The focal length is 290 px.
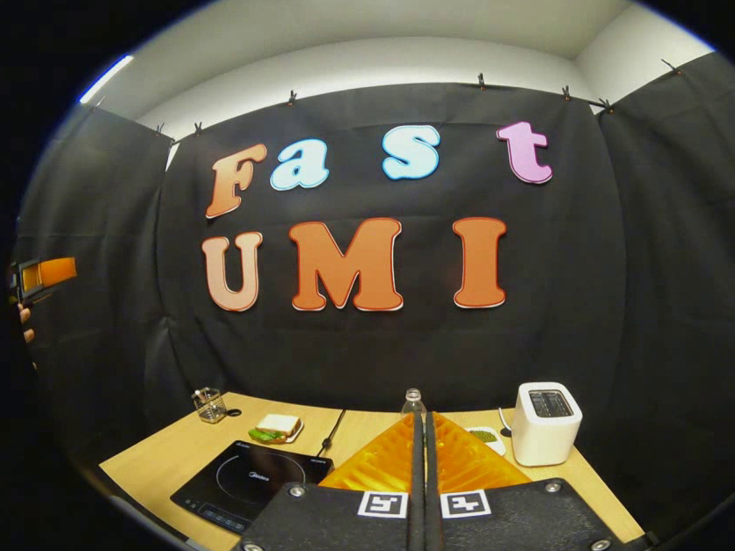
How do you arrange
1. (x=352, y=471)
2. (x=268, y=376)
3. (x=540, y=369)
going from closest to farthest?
(x=352, y=471)
(x=540, y=369)
(x=268, y=376)

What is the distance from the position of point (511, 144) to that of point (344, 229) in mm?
620

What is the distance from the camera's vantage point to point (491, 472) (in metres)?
0.069

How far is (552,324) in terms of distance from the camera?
70.6cm

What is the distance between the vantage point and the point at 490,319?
75.5cm

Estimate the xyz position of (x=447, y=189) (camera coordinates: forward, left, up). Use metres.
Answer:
(0.770, -0.224, 0.291)

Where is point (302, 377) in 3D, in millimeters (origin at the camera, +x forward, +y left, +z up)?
(860, 229, -374)

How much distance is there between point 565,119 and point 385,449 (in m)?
1.168

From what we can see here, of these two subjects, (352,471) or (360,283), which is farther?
(360,283)

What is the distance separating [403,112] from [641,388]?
129.6 cm

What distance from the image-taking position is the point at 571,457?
0.360 meters

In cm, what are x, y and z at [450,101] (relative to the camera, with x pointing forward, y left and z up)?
(77.4, -25.0, 69.8)

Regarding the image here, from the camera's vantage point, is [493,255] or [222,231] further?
[222,231]

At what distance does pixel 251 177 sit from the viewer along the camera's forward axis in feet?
2.932

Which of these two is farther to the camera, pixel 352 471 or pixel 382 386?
pixel 382 386

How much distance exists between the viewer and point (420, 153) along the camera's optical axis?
2.593 feet

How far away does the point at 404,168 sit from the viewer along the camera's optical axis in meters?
0.799

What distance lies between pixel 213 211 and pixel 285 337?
1.907ft

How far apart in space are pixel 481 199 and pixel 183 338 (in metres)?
1.114

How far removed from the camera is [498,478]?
0.065m

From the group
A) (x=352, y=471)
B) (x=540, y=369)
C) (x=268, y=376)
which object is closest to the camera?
(x=352, y=471)

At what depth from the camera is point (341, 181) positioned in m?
0.842

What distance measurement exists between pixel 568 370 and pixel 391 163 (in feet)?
3.064
